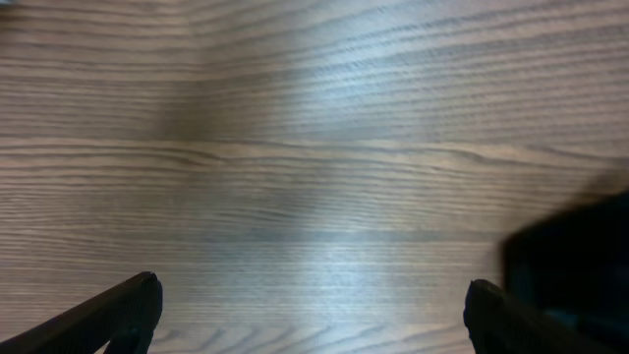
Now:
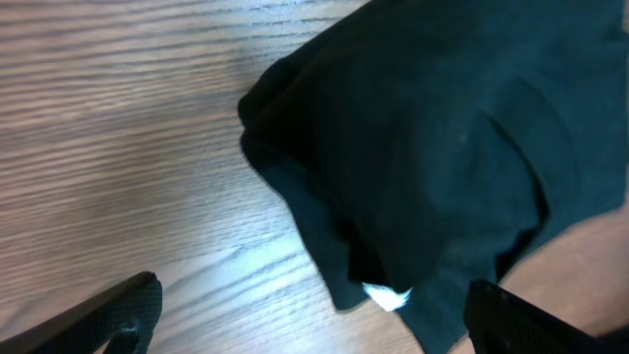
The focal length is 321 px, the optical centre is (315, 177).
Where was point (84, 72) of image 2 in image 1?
[428, 209]
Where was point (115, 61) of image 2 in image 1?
[446, 207]
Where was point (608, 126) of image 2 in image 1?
out of view
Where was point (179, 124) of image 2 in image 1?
[461, 244]
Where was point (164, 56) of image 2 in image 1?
[471, 208]
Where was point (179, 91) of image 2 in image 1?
[469, 227]
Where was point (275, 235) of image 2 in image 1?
hidden
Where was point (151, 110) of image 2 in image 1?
[451, 234]
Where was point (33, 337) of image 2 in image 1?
on the gripper
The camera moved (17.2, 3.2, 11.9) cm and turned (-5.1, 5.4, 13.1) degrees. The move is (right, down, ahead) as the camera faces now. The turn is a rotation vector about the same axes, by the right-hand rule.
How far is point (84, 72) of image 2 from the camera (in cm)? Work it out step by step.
In image 1: (428, 209)
Lens distortion: small
With the camera's turn undone = (428, 209) rotated by (5.1, -5.4, -13.1) degrees = (396, 158)
Shift in x = 396 - 84 = 312 px
Pixels from centre = 396 - 315 = 81 px
Depth = (focal length * move right - pixels from centre * move ahead) / shift = (321 * 17.2 - 81 * 11.9) / 312 = (5521.2 - 963.9) / 312 = 4557.3 / 312 = 14.6 cm
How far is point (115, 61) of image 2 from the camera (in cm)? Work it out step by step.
In image 1: (446, 207)
Lens distortion: small
With the camera's turn undone = (446, 207) rotated by (5.1, -5.4, -13.1) degrees = (412, 152)
Shift in x = 412 - 115 = 297 px
Pixels from centre = 412 - 315 = 97 px
Depth = (focal length * move right - pixels from centre * move ahead) / shift = (321 * 17.2 - 97 * 11.9) / 297 = (5521.2 - 1154.3) / 297 = 4366.9 / 297 = 14.7 cm
